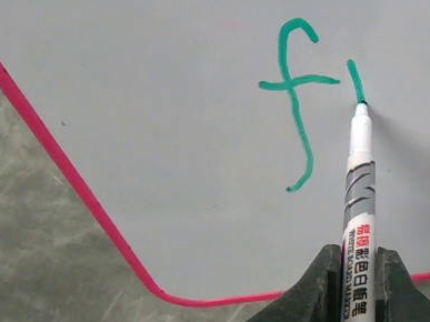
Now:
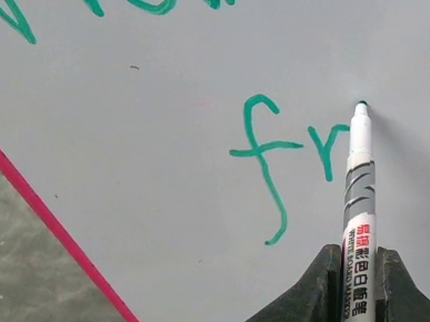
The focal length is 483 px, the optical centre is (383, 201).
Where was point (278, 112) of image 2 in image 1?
[316, 41]
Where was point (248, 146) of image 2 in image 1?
[279, 78]
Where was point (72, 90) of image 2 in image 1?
out of view
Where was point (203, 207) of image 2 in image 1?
[224, 145]
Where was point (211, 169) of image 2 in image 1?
[236, 103]
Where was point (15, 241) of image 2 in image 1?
[8, 179]
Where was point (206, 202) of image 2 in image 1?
[227, 140]
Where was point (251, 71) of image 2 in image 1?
out of view
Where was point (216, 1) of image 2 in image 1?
out of view
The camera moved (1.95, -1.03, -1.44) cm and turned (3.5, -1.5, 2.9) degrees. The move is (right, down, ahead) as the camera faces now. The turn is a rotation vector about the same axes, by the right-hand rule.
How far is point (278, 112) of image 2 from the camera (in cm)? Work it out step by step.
Same point in image 1: (316, 41)
Lens distortion: small
With the camera's turn undone = (316, 41) rotated by (-3.5, 1.5, -2.9) degrees = (323, 77)
Shift in x = 323 - 278 = 45 px
Pixels from centre = 323 - 383 = -60 px
Depth = (focal length × move right - pixels from centre × move ahead) / shift = (483 × 1.95 - (-60) × (-1.44)) / 45 = (941.85 - 86.4) / 45 = 855.45 / 45 = 19.0 cm
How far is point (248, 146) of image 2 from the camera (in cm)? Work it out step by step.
Same point in image 1: (279, 78)
Lens distortion: small
With the camera's turn undone = (279, 78) rotated by (-3.5, 1.5, -2.9) degrees = (288, 115)
Shift in x = 288 - 248 = 40 px
Pixels from centre = 288 - 383 = -95 px
Depth = (focal length × move right - pixels from centre × move ahead) / shift = (483 × 1.95 - (-95) × (-1.44)) / 40 = (941.85 - 136.8) / 40 = 805.05 / 40 = 20.1 cm
